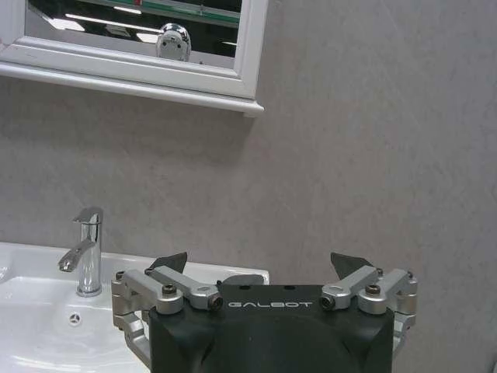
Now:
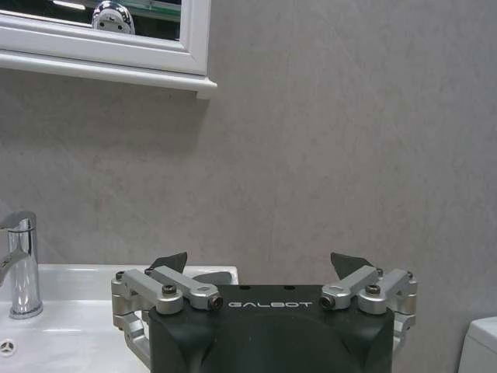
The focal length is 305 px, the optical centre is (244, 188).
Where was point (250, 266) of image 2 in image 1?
[282, 270]
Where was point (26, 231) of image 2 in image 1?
[94, 224]
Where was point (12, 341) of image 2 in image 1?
[79, 314]
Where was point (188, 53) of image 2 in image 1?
[240, 79]
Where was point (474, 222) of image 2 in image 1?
out of view
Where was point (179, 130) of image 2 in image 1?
[226, 144]
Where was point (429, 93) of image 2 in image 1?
[471, 118]
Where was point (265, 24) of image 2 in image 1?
[311, 50]
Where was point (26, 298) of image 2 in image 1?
[90, 279]
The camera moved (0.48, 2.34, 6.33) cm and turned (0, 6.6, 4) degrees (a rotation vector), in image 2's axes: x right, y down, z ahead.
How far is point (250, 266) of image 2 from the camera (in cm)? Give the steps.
Match in image 1: (282, 270)
Lens distortion: small
Without the rotation = (282, 270) rotated by (0, -6.6, -4) degrees = (252, 268)
Parallax in x = 252 - 250 = 2 px, too small to triangulate
Estimated depth ~ 71.7 cm
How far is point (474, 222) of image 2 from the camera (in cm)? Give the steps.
Match in image 1: out of view, so can't triangulate
Estimated depth ~ 80.9 cm
